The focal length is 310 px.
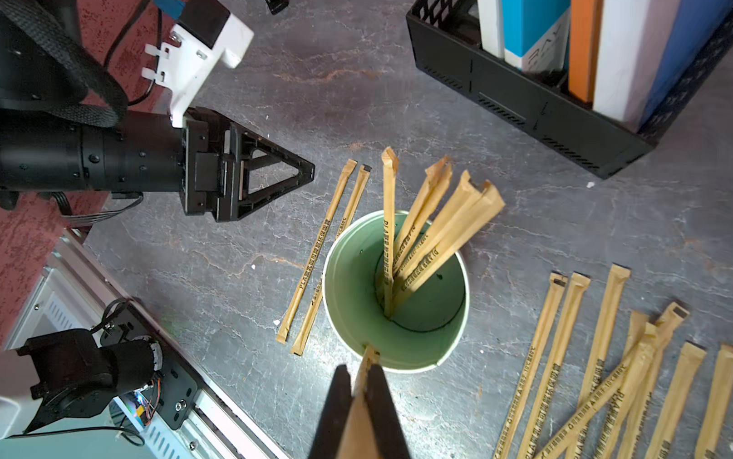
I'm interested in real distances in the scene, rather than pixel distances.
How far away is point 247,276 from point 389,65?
0.340 metres

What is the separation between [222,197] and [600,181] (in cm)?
36.9

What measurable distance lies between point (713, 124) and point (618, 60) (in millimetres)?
196

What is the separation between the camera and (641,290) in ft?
1.001

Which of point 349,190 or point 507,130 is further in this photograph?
point 349,190

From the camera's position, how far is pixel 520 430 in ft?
1.053

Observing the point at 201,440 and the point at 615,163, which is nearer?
the point at 615,163

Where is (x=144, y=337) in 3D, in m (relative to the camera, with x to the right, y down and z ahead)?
(-0.328, 0.147, 0.453)

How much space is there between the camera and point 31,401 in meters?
0.296

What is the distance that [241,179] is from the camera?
0.225 meters

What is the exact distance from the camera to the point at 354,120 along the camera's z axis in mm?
417

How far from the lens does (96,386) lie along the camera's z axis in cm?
35.0

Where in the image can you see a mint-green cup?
(430, 310)

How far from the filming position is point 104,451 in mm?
467

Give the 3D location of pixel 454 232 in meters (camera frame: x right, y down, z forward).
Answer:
(0.058, 0.001, 0.205)

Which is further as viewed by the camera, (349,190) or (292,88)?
(292,88)

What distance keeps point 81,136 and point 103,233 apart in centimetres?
44.2

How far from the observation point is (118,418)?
464mm
